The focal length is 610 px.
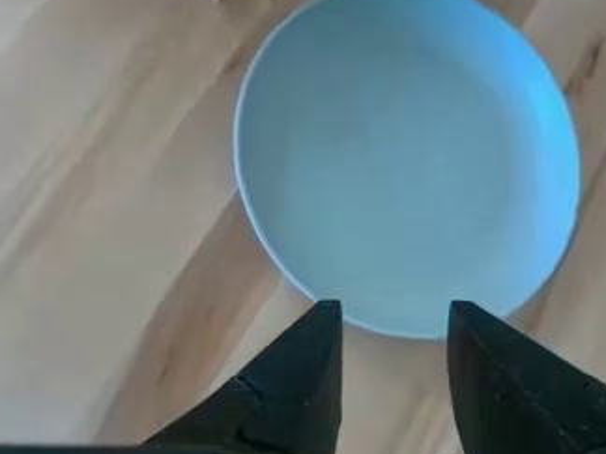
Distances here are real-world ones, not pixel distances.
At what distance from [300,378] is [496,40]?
0.324 meters

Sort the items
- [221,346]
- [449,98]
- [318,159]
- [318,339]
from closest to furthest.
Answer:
[318,339] < [221,346] < [318,159] < [449,98]

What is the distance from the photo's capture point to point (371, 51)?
13.59 inches

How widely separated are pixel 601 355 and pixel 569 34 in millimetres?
209

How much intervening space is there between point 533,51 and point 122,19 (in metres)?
0.231

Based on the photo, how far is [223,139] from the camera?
0.327 metres

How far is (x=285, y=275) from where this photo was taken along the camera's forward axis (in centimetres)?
32.2

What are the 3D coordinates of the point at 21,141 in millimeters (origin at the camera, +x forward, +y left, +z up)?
(307, 137, 42)

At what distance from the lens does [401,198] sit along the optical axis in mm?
340

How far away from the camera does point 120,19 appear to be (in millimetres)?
326

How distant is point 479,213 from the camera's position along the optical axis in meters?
0.348

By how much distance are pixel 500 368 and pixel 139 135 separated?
273 millimetres

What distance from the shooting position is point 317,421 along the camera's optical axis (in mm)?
69

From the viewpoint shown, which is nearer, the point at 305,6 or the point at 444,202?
the point at 305,6

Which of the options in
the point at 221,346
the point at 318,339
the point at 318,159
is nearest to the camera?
the point at 318,339

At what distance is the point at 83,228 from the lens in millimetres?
306

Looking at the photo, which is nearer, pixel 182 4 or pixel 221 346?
pixel 221 346

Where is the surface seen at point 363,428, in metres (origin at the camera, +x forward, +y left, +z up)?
(0.318, -0.033, -0.106)

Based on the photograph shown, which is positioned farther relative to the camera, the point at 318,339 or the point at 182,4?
the point at 182,4

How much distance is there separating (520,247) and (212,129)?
186 mm

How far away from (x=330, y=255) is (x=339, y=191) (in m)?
0.036

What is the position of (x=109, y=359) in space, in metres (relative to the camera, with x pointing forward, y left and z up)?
(0.299, 0.092, -0.064)

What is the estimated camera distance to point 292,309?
1.052 ft
